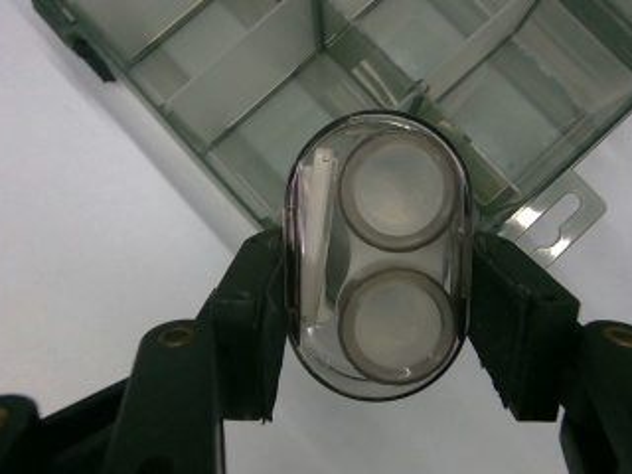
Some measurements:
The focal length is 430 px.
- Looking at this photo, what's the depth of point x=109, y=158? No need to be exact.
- Roughly 7 inches
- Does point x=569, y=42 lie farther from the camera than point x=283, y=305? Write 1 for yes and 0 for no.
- 1
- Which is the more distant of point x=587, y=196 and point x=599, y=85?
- Point x=599, y=85
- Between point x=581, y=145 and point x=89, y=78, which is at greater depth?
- Point x=89, y=78
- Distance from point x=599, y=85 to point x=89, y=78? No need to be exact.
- Roughly 8 inches
